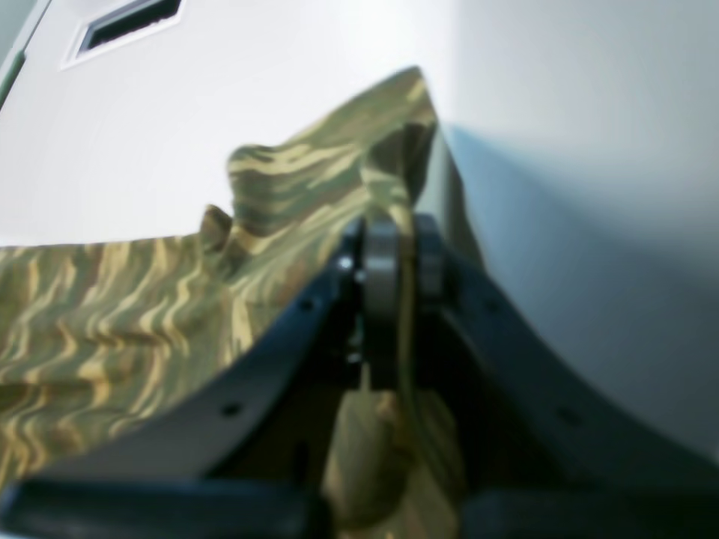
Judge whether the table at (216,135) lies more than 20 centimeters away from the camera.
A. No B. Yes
B. Yes
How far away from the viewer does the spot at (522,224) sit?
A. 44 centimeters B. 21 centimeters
B. 21 centimeters
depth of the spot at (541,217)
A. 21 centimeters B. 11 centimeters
A. 21 centimeters
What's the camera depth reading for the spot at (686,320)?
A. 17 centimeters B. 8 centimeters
A. 17 centimeters
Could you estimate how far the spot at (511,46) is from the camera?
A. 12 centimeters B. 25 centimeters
B. 25 centimeters
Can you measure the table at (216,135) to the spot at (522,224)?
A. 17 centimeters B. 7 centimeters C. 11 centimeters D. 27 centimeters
D. 27 centimeters
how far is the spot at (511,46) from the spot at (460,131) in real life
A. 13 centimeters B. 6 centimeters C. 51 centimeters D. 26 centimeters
B. 6 centimeters
